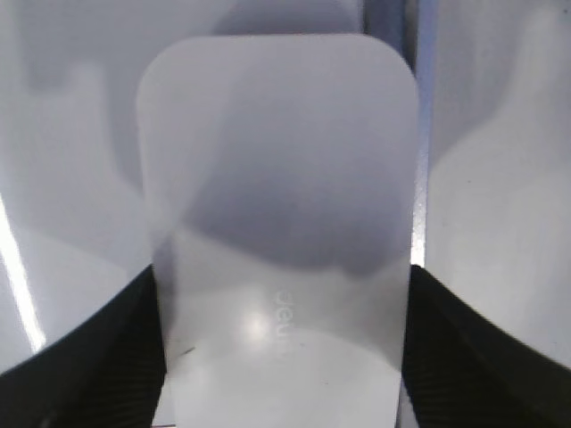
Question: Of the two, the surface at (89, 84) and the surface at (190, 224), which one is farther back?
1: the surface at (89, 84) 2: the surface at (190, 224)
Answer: 1

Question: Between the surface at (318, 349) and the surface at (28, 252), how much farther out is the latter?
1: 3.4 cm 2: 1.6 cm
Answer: 1

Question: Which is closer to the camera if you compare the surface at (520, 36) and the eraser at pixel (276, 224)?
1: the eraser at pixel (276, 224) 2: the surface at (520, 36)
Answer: 1

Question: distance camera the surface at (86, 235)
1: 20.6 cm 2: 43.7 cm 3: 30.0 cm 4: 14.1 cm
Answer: 4

